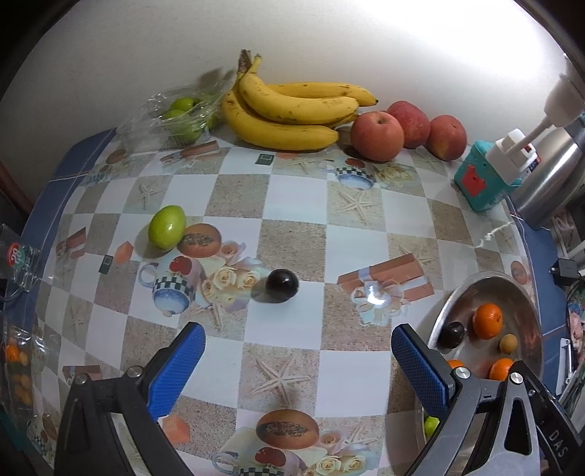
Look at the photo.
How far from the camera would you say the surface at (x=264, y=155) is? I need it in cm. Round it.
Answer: That's 27 centimeters.
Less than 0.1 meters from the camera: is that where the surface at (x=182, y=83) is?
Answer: No
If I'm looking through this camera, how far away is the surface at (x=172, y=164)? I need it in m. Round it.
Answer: I'd say 0.27 meters.
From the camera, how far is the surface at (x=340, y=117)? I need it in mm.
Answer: Around 244 millimeters.
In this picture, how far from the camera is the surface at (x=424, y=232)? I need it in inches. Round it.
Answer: Roughly 9 inches from the viewpoint.
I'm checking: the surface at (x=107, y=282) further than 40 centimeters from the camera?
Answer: No
